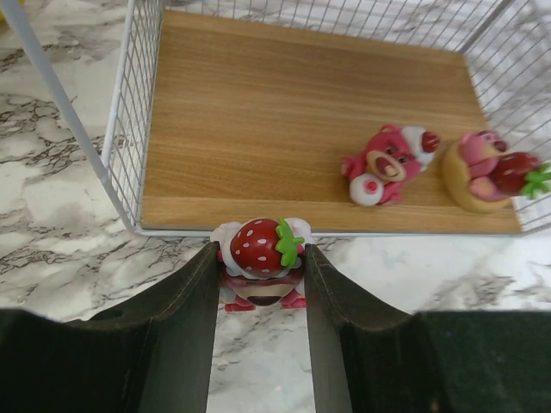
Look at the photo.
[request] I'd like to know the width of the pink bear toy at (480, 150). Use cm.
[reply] about 3.1cm
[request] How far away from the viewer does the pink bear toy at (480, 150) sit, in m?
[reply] about 0.246m
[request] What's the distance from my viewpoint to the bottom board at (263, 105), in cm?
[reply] about 26.3cm
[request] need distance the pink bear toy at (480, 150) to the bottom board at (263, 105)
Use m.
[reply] about 0.166m
